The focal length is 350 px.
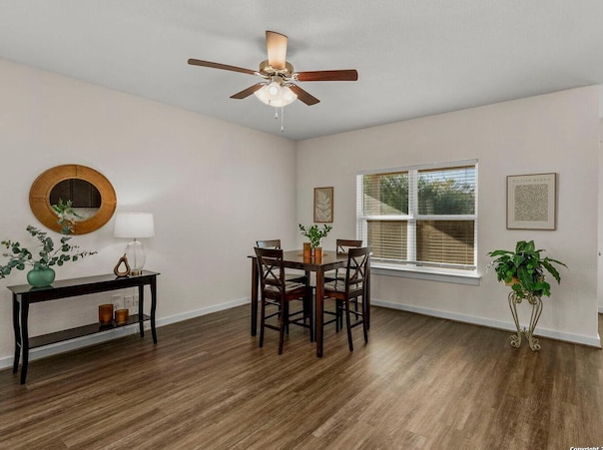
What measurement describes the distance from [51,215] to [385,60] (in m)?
3.33

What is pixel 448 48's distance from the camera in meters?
2.73

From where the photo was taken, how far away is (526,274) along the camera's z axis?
3341mm

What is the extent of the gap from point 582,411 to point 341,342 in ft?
6.31

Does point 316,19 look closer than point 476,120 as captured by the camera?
Yes

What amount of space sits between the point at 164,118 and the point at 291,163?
2350 mm

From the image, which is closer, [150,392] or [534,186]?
[150,392]

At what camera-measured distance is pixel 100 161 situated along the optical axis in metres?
3.56

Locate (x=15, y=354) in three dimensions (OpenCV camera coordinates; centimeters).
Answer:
(-239, 108, 287)

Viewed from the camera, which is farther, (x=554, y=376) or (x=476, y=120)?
(x=476, y=120)

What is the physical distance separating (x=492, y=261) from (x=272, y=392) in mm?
2892

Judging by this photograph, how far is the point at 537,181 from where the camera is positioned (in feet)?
12.4

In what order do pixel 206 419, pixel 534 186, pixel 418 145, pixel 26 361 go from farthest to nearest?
pixel 418 145 → pixel 534 186 → pixel 26 361 → pixel 206 419

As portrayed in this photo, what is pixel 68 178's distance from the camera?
331cm

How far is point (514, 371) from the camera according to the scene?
2952mm

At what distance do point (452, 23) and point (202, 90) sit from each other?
8.05ft

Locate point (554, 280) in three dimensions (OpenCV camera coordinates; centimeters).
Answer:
(272, 60, 377)

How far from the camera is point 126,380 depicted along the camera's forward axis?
9.10 feet

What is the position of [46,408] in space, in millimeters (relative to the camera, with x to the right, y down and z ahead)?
(-1751, 1260, 2367)

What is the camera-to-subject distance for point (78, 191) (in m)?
3.38

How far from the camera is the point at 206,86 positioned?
354cm

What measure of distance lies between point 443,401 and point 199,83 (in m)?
3.51

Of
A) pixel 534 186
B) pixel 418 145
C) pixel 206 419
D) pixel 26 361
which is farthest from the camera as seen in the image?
pixel 418 145
